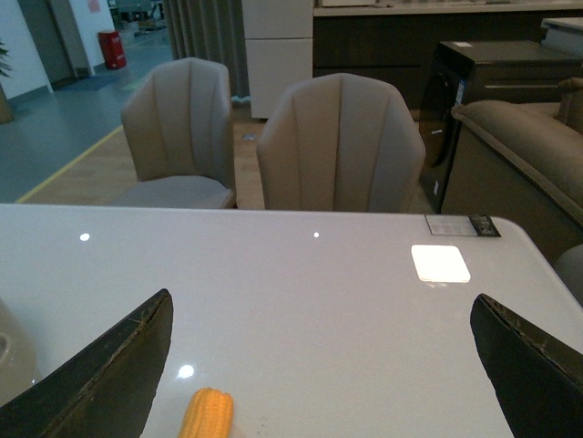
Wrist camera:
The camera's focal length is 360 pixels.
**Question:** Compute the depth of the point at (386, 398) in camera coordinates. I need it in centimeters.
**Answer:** 45.0 centimeters

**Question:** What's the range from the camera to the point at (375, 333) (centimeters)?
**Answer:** 53.9 centimeters

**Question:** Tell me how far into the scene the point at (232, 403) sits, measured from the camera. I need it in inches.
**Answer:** 16.0 inches

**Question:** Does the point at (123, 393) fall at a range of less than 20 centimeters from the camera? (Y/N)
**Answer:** Y

